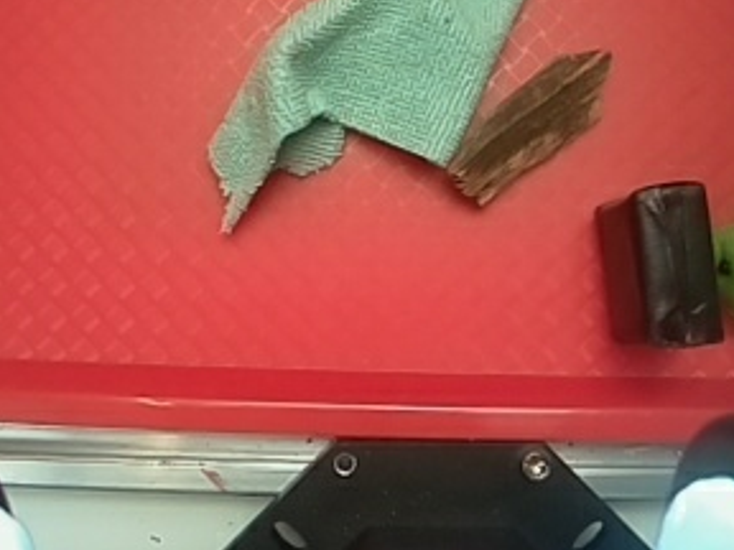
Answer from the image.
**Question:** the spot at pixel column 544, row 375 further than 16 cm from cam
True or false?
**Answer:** true

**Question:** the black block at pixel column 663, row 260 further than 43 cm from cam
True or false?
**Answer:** false

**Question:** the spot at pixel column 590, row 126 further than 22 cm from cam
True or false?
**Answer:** true

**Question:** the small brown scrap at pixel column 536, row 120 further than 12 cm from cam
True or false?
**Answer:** true

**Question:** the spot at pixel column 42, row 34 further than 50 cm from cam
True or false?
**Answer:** false

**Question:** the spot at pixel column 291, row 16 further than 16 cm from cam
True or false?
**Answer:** true

